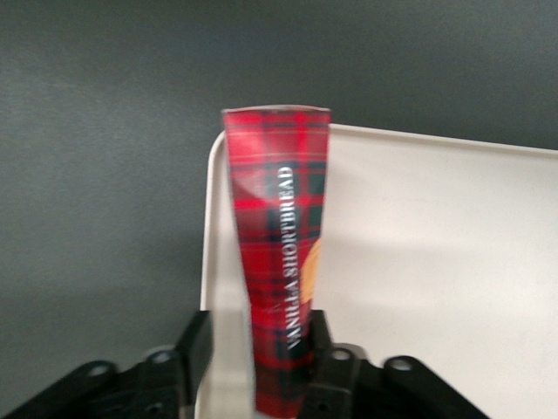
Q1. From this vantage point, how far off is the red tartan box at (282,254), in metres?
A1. about 0.125 m

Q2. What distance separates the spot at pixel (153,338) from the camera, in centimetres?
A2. about 22.4 cm

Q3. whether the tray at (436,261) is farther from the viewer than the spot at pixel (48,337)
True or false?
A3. true

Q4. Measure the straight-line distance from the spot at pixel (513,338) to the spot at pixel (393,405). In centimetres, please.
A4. about 22.5 cm

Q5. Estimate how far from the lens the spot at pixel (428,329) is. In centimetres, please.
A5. about 25.3 cm

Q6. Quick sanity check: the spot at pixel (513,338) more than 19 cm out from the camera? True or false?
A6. true

